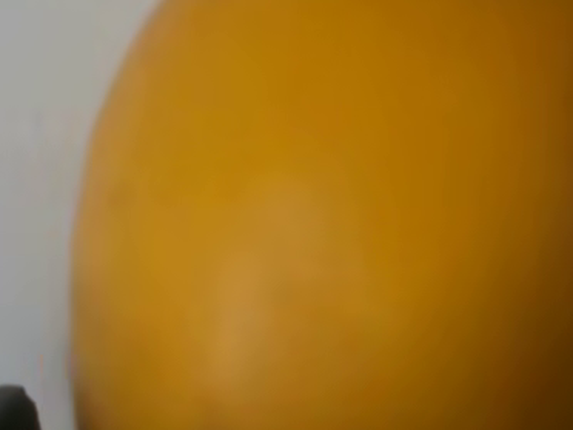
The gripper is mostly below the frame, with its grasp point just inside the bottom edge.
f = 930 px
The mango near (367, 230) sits 5.2 cm from the gripper's fingertips.
